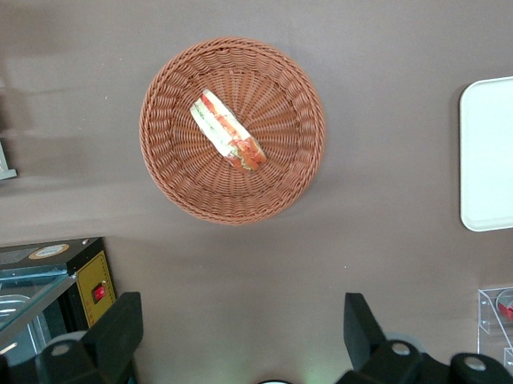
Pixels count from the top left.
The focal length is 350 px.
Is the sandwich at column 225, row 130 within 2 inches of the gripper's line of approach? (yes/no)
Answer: no
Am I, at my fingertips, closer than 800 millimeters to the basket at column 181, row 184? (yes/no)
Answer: yes
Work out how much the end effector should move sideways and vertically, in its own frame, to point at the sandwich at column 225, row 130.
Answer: left: 0.050 meters / up: 0.078 meters
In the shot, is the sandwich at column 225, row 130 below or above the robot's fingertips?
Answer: above
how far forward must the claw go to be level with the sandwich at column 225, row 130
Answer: about 0.343 meters
